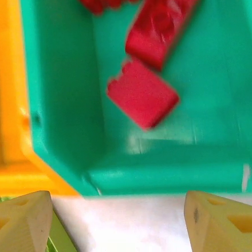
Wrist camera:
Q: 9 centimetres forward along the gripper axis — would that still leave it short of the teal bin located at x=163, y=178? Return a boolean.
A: false
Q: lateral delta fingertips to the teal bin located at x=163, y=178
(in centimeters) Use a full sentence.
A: Seen from the wrist camera, the teal bin located at x=163, y=178 is offset from the fingertips by 2.7 centimetres to the right.
